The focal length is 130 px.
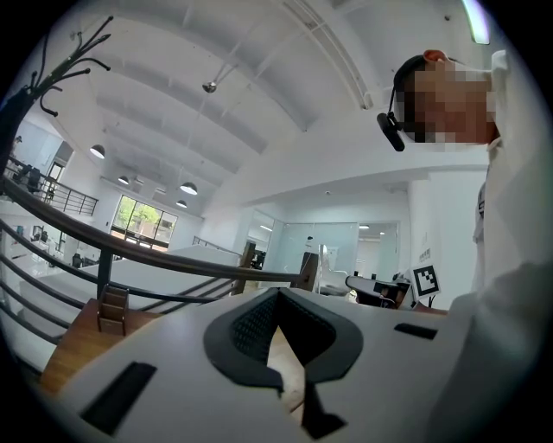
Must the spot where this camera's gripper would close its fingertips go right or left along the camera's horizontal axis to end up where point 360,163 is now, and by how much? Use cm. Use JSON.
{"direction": "right", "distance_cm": 97.4}

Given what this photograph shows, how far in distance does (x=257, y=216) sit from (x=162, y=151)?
4171 mm

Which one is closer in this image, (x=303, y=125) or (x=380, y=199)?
(x=303, y=125)

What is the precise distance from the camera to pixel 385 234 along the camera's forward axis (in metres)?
2.722

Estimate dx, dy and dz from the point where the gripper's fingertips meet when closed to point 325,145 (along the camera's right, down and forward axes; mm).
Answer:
(738, -1250, 1684)

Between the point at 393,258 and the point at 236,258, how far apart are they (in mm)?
3354

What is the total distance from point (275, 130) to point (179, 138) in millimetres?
2964

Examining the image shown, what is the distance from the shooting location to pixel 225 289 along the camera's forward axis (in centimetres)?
228.2

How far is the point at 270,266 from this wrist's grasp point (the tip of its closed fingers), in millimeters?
4247

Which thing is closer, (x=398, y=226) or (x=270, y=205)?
(x=398, y=226)

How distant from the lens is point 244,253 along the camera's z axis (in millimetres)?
2495

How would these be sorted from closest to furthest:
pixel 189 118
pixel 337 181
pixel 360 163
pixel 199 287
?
pixel 360 163 < pixel 337 181 < pixel 199 287 < pixel 189 118

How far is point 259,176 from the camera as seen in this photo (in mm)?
2963

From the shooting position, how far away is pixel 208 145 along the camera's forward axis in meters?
3.311

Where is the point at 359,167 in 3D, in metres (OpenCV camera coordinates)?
(0.961, -0.646, 1.309)

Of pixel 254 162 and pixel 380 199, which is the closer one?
pixel 380 199

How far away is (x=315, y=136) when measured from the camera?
201.5cm

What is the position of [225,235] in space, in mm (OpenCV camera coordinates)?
(-1588, 400, 3898)

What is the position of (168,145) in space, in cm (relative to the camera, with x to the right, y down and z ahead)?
(-354.9, -251.3, 316.0)

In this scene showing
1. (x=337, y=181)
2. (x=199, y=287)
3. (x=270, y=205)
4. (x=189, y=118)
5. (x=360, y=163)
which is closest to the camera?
(x=360, y=163)

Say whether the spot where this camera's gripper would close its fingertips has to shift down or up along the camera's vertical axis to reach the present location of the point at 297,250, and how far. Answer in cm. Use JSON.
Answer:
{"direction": "down", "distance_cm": 78.0}

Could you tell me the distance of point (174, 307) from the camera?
163.9cm

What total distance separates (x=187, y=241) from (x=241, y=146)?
5.347 m

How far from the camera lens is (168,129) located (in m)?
2.631

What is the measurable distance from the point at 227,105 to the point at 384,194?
13.359ft

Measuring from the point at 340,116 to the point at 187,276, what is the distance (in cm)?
373.2

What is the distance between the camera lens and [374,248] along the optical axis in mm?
4736
